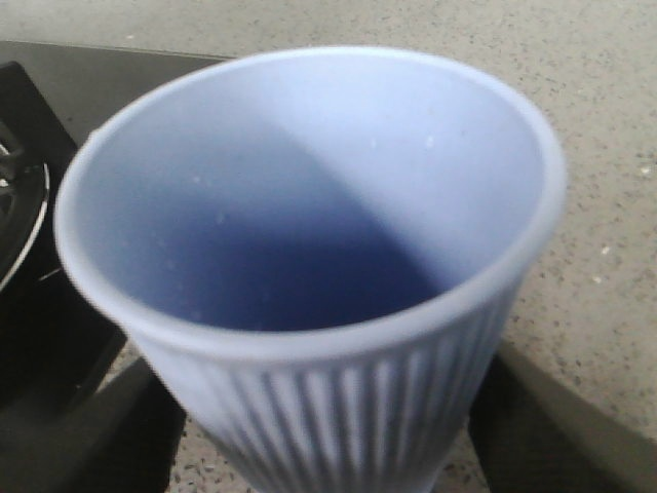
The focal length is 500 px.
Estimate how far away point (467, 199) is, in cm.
10.7
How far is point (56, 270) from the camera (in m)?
0.215
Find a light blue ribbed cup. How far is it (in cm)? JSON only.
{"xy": [311, 228], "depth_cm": 13.2}
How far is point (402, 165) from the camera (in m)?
0.118
